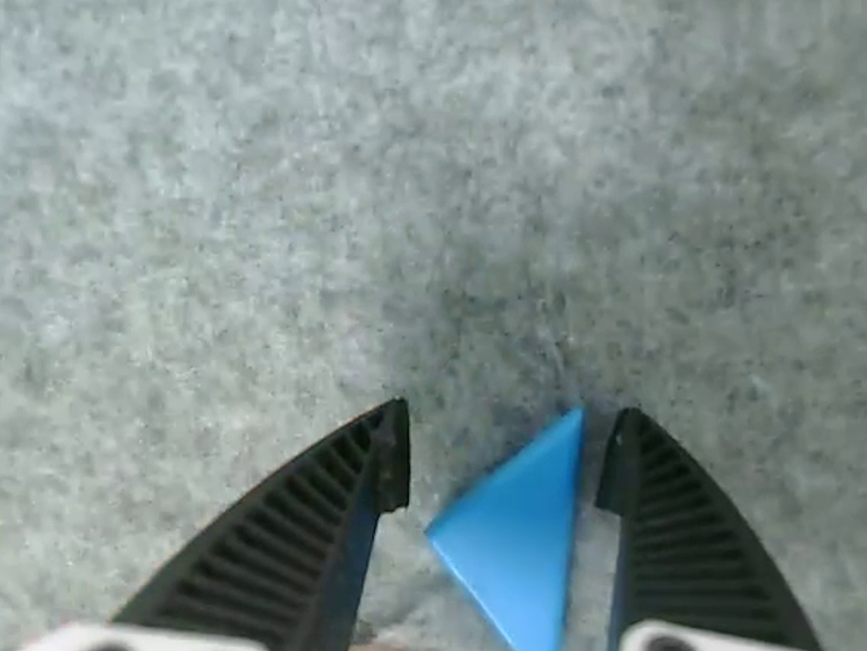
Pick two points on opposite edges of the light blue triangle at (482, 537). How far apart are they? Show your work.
Physical size ≈ 2.5 cm
Edge pixels: (427, 533), (574, 546)
Size in the image = √((574 − 427)² + (546 − 533)²) = 148 px
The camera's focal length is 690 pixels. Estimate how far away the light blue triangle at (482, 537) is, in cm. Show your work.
Depth = focal length × physical size ÷ size in the image = 690 × 2.5 ÷ 148 = 11.7 cm
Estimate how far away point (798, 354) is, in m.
0.118
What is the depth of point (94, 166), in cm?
13.8
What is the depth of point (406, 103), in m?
0.126
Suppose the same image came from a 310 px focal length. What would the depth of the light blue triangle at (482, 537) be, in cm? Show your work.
Depth = focal length × physical size ÷ size in the image = 310 × 2.5 ÷ 148 = 5.2 cm
